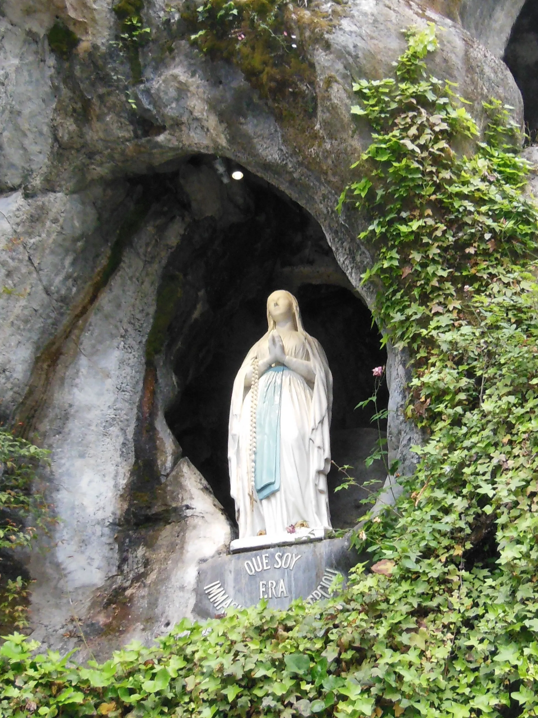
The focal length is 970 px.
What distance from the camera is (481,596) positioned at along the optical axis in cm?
414

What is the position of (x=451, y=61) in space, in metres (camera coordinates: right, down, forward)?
(1.15, -1.87, 6.30)

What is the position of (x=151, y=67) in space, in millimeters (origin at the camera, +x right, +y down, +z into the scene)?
(-810, -2002, 6863)

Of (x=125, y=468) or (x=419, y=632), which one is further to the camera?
(x=125, y=468)

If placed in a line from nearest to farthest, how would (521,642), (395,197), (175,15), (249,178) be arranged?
(521,642) → (395,197) → (175,15) → (249,178)

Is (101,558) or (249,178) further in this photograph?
(249,178)

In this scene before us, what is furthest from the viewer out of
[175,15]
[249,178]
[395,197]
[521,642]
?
[249,178]

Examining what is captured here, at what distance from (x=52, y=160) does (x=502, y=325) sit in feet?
12.0

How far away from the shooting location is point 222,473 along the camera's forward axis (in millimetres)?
8296

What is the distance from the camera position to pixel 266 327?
28.1 ft

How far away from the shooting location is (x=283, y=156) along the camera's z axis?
648 centimetres

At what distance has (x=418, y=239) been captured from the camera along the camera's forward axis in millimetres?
5641

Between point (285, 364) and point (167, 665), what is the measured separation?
2.73 m

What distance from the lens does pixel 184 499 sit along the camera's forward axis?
6723 millimetres

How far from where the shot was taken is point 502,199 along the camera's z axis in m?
5.72

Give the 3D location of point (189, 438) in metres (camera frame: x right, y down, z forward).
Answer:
(-0.67, 0.68, 8.24)

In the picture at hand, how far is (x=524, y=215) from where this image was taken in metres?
5.69

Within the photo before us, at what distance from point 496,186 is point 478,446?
1911mm

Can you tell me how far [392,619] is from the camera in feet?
13.6

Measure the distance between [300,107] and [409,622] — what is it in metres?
3.56

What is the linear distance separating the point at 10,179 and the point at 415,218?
305 cm

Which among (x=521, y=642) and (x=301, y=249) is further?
(x=301, y=249)

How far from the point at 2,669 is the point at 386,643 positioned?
1821mm
